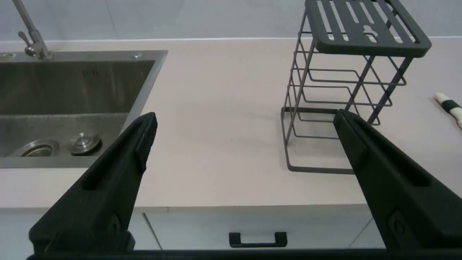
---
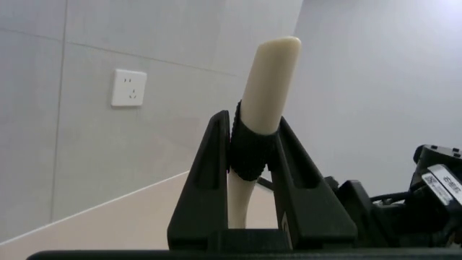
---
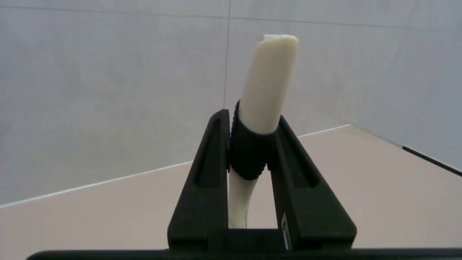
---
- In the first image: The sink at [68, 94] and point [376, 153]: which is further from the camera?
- the sink at [68, 94]
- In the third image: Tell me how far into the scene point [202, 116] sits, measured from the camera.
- about 0.656 m
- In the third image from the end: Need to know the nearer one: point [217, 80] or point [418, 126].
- point [418, 126]
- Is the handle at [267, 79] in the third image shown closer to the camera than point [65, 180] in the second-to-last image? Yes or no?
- yes
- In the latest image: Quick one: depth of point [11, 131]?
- about 0.458 m
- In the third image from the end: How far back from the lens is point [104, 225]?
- about 0.072 m
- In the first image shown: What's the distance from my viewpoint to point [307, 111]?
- about 0.473 m
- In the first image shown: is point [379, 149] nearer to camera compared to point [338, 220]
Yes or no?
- yes
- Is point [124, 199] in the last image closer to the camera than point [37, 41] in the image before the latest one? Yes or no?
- no
